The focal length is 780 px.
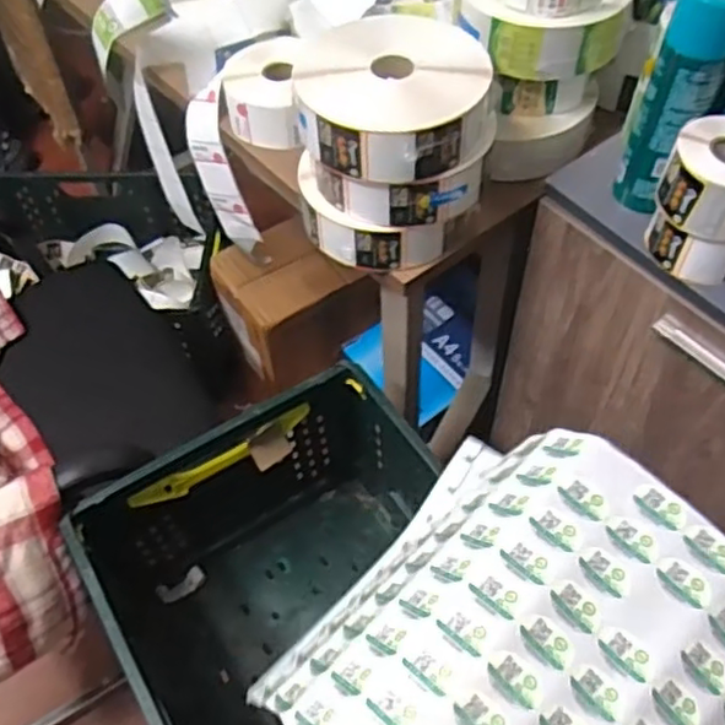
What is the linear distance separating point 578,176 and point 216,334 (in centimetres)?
83.5

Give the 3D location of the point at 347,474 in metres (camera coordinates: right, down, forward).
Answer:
(-0.023, 0.172, 1.190)

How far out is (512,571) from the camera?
0.33 m

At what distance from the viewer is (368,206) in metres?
0.79

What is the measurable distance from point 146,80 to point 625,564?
3.167 ft

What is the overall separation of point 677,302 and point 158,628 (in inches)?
30.72

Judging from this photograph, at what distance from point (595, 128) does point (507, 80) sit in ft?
0.54

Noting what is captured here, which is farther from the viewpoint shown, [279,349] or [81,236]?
[81,236]

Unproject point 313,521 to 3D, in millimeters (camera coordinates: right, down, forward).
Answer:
(-72, 234, 1135)

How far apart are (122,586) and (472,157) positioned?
68.7 cm

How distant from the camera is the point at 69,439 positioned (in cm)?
109.8

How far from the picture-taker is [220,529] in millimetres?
1101

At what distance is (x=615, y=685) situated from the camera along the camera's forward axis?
0.31 metres

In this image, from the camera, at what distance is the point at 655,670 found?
31.0 cm

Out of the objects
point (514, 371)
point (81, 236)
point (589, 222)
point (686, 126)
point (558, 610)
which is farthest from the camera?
point (81, 236)

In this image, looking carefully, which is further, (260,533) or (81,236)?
(81,236)

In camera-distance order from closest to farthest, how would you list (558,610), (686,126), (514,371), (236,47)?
(558,610) < (686,126) < (236,47) < (514,371)

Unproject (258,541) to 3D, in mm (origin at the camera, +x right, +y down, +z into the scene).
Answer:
(-153, 263, 1132)

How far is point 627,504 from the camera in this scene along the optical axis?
34.5 cm

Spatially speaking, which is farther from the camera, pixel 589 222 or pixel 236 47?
pixel 236 47

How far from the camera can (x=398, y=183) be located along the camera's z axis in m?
0.75

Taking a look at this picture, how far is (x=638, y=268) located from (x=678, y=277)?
0.05 m

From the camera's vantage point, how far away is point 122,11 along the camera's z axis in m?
1.13
